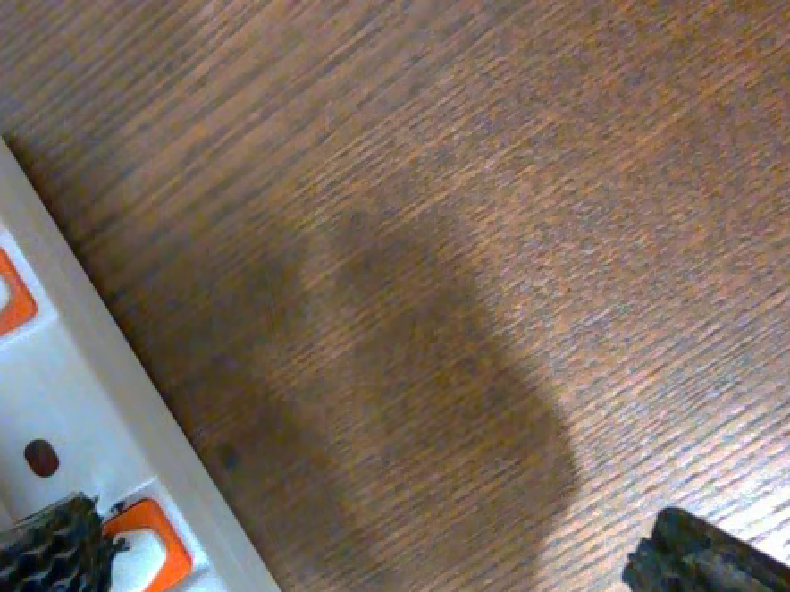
**For the TCP to reach the orange switch at (152, 566), what translation is needed in the TCP frame?**
left 40 millimetres, down 11 millimetres, forward 3 millimetres

